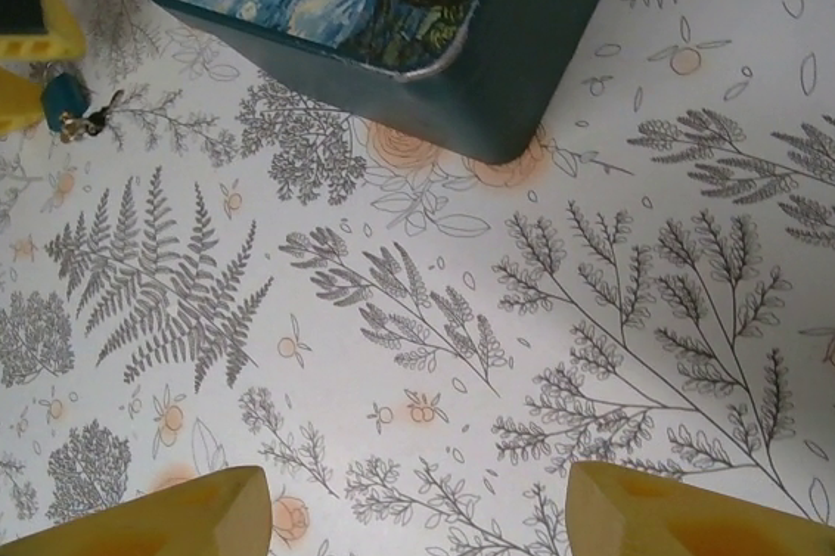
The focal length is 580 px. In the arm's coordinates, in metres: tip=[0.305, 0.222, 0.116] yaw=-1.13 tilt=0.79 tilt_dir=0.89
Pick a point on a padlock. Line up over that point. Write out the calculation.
Padlock: at (65, 98)
Going straight down, the gripper lands at: (543, 450)
Offset right in the picture: about -0.236 m
Offset up in the picture: about 0.173 m
Picture right, in the arm's axes = (cos(yaw), sin(yaw)) = (cos(-1.13), sin(-1.13)) = (0.427, -0.904)
Picture up, in the arm's axes = (-sin(yaw), cos(yaw)) = (0.904, 0.427)
Move = offset right * picture right + offset up * picture up = -0.236 * (0.427, -0.904) + 0.173 * (0.904, 0.427) = (0.056, 0.287) m
Goal = tip + move = (0.305, 0.222) + (0.056, 0.287) = (0.361, 0.509) m
Length of the move = sqrt(0.056^2 + 0.287^2) = 0.292 m
Lined up before the move (within 0.02 m)? 0.292 >= 0.02, so no
